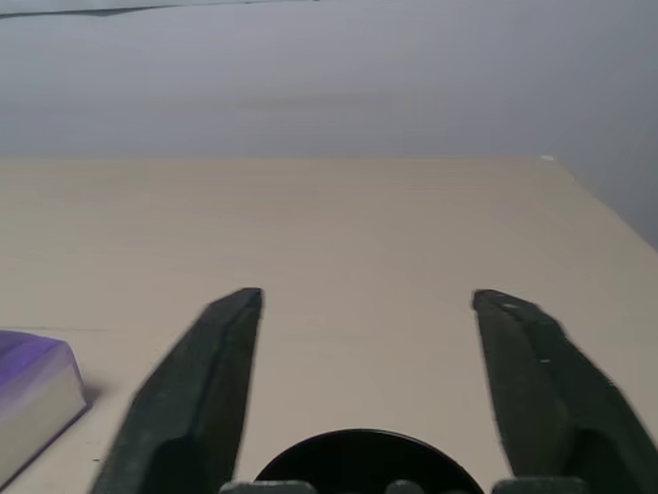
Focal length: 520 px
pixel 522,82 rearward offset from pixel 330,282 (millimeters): 727
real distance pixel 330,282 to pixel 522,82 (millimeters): 968
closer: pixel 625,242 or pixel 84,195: pixel 625,242
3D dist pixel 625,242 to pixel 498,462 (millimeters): 438
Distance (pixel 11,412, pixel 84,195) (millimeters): 605
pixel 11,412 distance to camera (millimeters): 322
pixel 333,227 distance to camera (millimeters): 712
